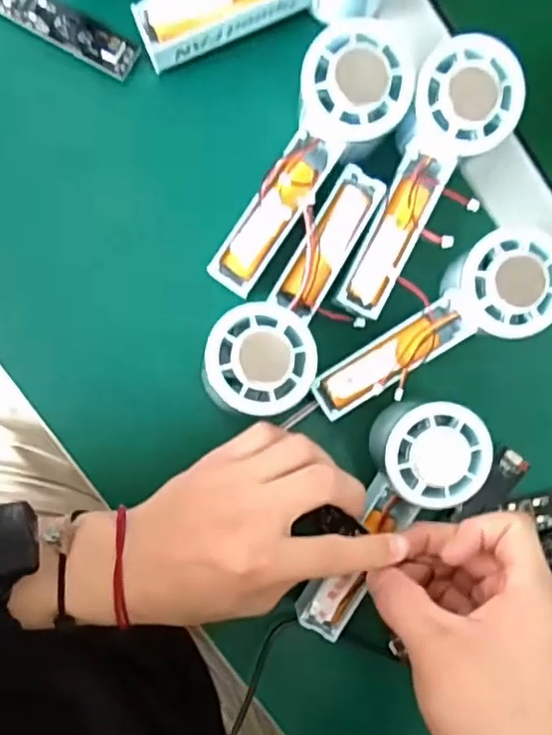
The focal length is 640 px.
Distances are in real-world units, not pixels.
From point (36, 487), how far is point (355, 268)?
338mm

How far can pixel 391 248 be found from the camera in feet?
1.223

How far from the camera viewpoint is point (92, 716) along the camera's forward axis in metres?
0.359

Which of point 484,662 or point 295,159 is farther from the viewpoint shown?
point 295,159

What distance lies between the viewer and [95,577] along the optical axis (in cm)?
32.9

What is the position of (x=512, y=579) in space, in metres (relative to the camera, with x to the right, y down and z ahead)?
(0.109, 0.098, 0.291)

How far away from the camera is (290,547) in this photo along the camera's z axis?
303mm

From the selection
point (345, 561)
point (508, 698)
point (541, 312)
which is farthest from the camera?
point (541, 312)

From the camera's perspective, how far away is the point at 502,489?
405 mm

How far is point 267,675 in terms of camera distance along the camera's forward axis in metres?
0.372

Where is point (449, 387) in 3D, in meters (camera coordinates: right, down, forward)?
(0.109, 0.013, 0.412)

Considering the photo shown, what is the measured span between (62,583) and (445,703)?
193 mm

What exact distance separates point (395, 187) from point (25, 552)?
275 millimetres

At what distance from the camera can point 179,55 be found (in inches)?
15.00

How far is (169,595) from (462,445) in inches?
6.86

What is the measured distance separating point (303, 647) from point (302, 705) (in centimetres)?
3.8

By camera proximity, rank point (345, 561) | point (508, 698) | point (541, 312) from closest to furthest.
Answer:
1. point (508, 698)
2. point (345, 561)
3. point (541, 312)

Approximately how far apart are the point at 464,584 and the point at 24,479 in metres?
0.370

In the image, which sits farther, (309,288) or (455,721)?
(309,288)

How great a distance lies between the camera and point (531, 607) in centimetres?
28.4

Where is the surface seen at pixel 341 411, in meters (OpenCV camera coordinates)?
(0.038, 0.026, 0.372)

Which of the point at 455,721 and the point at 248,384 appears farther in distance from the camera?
the point at 248,384

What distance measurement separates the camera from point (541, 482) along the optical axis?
416mm
